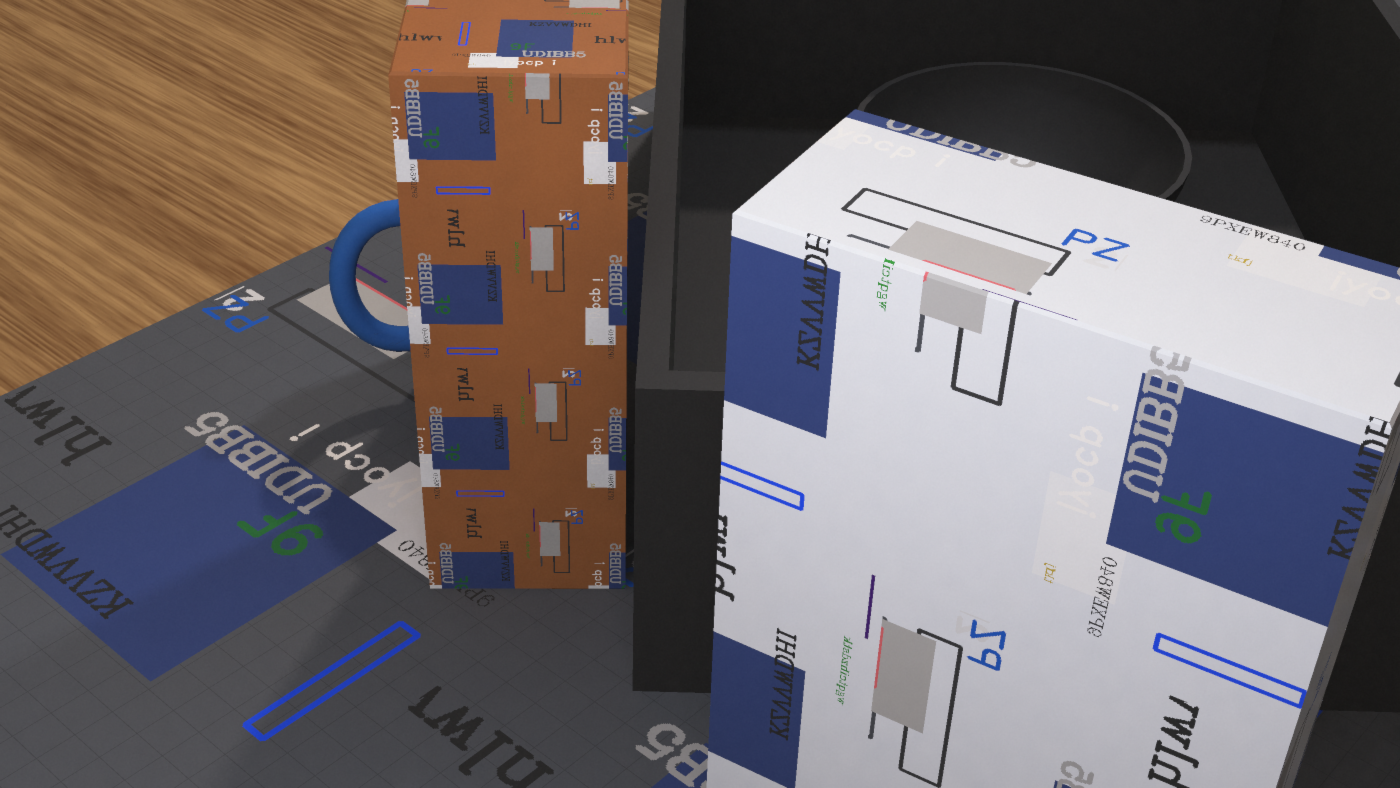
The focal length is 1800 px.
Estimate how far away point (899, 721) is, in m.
0.45
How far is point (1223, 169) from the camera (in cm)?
86.0
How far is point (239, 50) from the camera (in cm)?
232.5
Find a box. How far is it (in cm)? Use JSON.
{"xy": [517, 284], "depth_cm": 53.9}
